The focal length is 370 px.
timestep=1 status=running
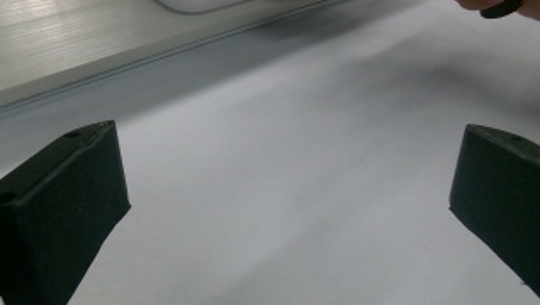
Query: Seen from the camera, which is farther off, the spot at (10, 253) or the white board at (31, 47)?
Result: It's the white board at (31, 47).
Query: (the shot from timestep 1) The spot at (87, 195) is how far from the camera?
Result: Looks like 79 millimeters.
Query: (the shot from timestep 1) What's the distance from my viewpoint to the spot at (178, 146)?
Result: 201 millimeters or so.
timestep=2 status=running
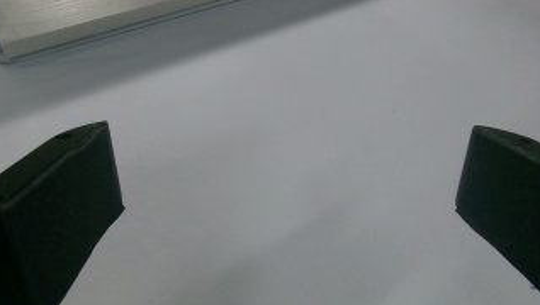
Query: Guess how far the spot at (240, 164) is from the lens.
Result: 181 millimeters, roughly.
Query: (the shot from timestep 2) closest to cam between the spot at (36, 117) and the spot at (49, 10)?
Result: The closer one is the spot at (36, 117).
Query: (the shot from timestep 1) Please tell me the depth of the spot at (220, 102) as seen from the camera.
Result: About 230 millimeters.
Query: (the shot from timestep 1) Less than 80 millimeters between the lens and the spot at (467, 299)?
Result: no
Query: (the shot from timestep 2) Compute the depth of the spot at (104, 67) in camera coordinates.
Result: Close to 213 millimeters.
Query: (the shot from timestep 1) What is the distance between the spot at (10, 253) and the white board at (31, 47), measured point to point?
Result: roughly 211 millimeters
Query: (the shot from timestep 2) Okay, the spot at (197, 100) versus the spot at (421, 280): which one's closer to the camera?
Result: The spot at (421, 280), I think.
